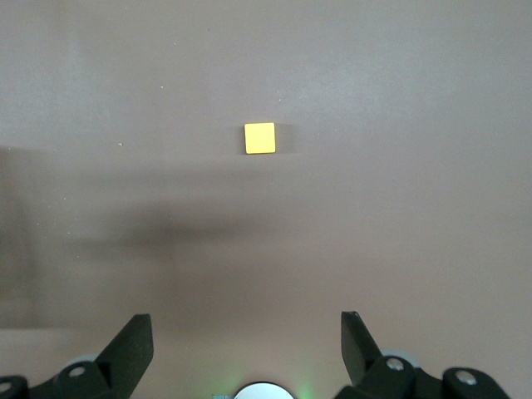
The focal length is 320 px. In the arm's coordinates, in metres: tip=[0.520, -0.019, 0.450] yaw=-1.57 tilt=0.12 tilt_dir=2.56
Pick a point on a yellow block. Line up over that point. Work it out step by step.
Yellow block: pixel (259, 133)
Going straight down, the gripper lands at: (275, 180)
Error right in the image ≈ -0.026 m
Error up in the image ≈ 0.087 m
Image right, in the arm's axes = (cos(yaw), sin(yaw)) = (cos(-1.57), sin(-1.57)) = (0.001, -1.000)
Image up, in the arm's axes = (-sin(yaw), cos(yaw)) = (1.000, 0.001)
Move = error right · image right + error up · image up = -0.026 · (0.001, -1.000) + 0.087 · (1.000, 0.001) = (0.087, 0.026) m
New position = tip + move = (0.520, -0.019) + (0.087, 0.026) = (0.607, 0.007) m
Length of the move = √(0.087² + 0.026²) = 0.091 m
Already lined up (within 0.02 m)? 0.091 ≥ 0.02, so no
